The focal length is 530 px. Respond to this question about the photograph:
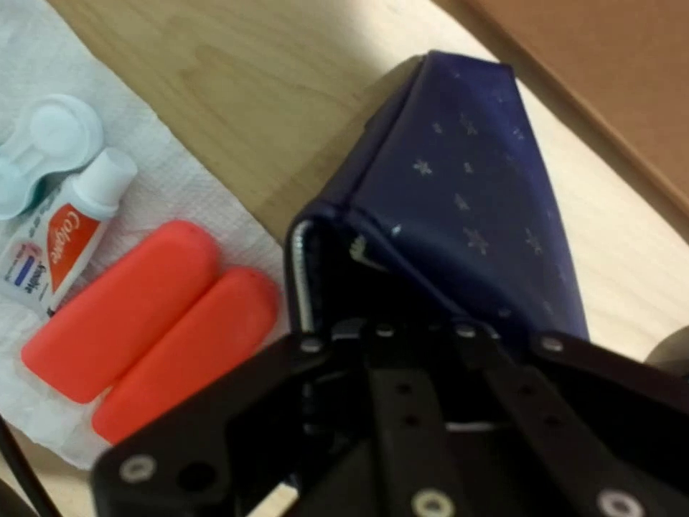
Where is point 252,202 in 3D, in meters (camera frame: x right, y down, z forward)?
(-0.040, -0.024, 0.229)

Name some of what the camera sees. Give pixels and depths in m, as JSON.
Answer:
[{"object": "red case", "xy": [123, 317], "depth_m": 0.228}]

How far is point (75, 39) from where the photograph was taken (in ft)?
0.658

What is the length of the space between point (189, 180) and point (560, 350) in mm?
160

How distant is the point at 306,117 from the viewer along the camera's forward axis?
215 mm

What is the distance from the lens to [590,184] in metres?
0.226

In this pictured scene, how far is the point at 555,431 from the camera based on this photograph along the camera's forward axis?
0.090 meters

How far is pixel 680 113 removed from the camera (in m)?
0.191

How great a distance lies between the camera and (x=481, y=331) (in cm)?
13.5

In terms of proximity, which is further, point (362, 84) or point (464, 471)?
point (362, 84)

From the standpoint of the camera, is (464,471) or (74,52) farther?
(74,52)

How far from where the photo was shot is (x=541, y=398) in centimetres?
9.9

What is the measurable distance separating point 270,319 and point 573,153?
144 mm

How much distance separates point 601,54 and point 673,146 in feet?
0.143

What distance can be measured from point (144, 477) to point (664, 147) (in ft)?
0.663

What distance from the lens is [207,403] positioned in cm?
10.0

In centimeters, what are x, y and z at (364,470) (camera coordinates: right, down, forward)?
(0.3, 3.4, 8.5)

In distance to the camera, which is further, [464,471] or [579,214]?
[579,214]
